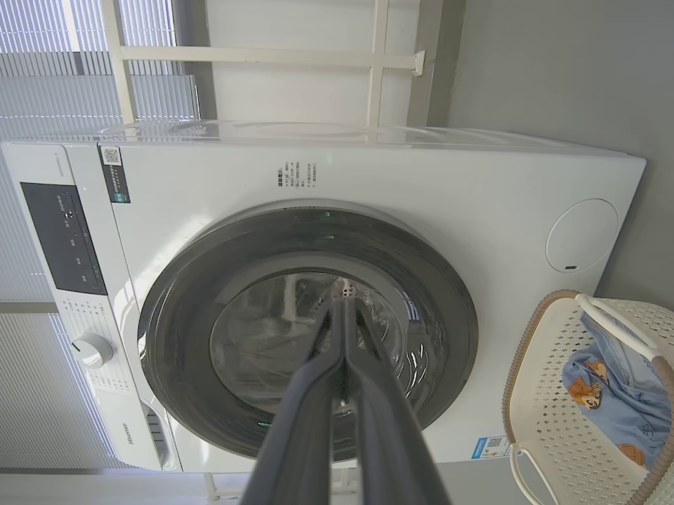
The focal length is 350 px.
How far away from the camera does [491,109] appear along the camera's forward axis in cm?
82.3

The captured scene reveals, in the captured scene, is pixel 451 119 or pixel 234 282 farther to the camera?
pixel 451 119

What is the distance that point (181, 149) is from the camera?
0.37m

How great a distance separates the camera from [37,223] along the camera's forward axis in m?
0.42

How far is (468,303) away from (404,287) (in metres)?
0.08

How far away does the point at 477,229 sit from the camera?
0.44 m

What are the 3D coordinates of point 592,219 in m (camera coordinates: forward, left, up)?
(0.447, -0.330, 0.043)

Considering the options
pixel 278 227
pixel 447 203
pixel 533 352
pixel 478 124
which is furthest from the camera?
pixel 478 124

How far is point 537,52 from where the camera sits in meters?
0.66

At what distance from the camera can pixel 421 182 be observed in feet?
1.33

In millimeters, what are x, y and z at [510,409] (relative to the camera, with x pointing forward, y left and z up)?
(532, -267, -242)

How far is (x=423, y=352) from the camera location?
0.49m

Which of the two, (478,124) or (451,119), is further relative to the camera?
(451,119)

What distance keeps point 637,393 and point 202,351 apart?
0.51 metres

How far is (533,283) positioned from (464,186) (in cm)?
18.6

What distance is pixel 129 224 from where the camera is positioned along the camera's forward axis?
0.41m

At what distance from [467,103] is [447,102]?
0.11m
